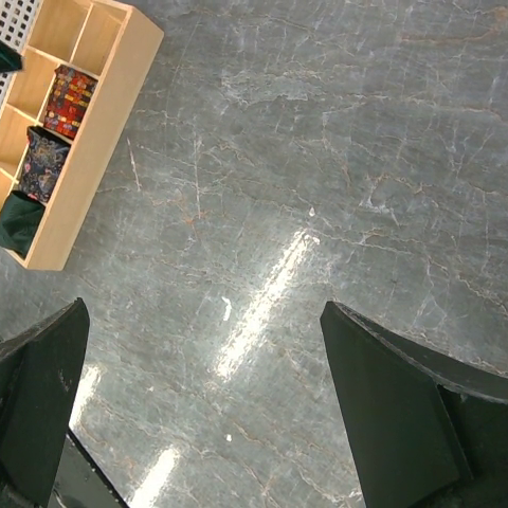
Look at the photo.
1. find the forward offset of the fabric at (70, 95) from the fingertips along the tool axis
Answer in mm. Return JSON.
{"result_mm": 334}
2. Compared with the jaws, is the fabric at (70, 95) on the left or the right? Return JSON.
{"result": "left"}
